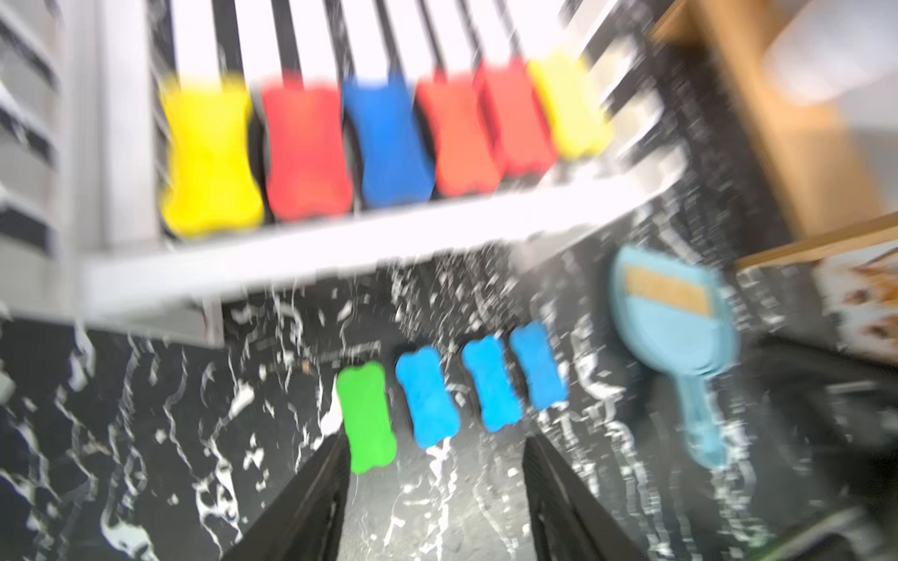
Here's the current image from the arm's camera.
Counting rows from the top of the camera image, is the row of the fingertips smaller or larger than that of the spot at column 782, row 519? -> smaller
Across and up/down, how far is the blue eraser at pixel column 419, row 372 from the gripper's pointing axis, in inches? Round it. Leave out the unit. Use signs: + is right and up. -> (-1, -4)
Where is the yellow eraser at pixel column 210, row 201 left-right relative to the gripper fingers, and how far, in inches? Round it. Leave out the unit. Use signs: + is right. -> -4
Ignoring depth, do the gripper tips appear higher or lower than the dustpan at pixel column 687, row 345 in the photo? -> lower
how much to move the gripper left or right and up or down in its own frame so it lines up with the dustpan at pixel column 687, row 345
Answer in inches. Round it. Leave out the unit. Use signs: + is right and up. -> (10, -5)
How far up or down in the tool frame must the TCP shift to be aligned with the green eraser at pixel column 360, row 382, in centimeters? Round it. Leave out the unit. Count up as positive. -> -10
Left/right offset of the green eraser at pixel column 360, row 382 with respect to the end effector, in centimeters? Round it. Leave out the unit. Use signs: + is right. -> -6
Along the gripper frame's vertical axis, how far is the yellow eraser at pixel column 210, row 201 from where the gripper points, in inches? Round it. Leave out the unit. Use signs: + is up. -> 2
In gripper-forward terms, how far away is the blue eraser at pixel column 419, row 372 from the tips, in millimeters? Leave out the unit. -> 138
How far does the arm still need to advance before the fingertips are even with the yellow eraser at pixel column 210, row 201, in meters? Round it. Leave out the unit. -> 0.07
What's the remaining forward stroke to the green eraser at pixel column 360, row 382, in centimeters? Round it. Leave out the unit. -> 12
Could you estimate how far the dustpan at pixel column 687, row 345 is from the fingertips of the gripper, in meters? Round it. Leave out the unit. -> 0.36
